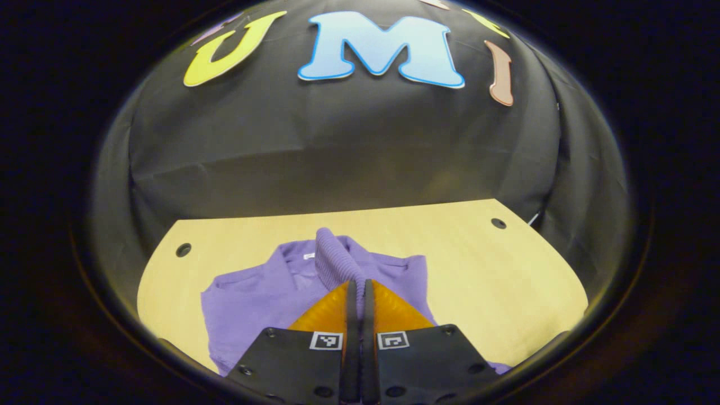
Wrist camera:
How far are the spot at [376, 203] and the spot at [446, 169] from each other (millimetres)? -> Around 237 millimeters
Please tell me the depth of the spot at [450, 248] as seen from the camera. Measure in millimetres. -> Around 359 millimeters
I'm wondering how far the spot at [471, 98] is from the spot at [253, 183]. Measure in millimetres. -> Around 652 millimeters
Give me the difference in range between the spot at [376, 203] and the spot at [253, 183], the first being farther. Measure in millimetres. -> Around 95 millimeters
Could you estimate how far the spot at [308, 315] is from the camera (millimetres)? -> Around 75 millimeters
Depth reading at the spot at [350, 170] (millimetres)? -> Around 431 millimeters
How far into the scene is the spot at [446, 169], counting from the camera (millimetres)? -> Around 470 millimeters
